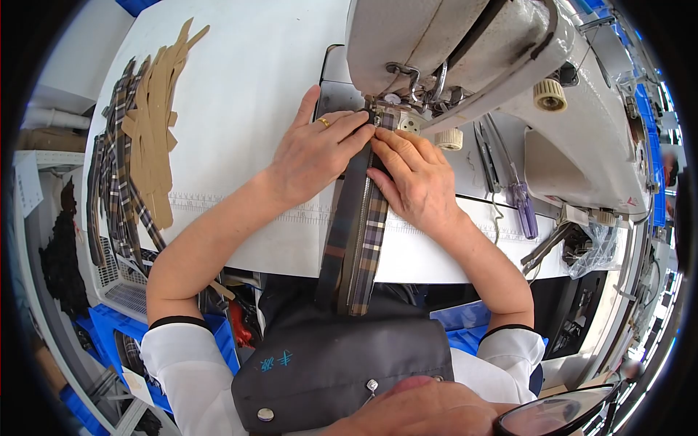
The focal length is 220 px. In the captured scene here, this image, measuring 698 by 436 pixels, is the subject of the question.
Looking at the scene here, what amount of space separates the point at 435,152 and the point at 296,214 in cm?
17.1

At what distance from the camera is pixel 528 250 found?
12.04 inches

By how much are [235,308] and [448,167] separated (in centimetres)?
94.3

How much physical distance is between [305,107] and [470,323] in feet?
2.474

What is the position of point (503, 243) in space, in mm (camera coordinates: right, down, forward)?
(240, 34, 295)

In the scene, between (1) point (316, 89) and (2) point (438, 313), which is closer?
(1) point (316, 89)

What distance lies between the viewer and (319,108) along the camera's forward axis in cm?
23.7

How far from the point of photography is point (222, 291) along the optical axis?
50.6cm

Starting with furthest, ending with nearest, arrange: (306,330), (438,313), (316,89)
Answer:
1. (438,313)
2. (306,330)
3. (316,89)

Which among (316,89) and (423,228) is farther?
(423,228)

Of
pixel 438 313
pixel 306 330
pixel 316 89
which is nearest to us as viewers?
pixel 316 89

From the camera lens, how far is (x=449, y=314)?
60.8 cm

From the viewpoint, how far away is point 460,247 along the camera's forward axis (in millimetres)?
241

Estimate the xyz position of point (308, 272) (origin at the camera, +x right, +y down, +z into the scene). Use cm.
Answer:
(-5.2, 6.0, 26.2)

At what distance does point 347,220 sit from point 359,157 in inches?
2.71

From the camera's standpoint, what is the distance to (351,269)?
0.869ft

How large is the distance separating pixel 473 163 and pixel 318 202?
8.37 inches

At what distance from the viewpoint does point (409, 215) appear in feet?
0.772

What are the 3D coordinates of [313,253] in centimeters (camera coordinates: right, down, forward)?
(-4.4, 3.6, 25.9)

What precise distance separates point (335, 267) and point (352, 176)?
0.108 meters

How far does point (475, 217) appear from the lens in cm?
28.3

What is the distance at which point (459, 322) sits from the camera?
2.007 ft

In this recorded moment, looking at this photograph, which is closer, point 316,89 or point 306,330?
point 316,89
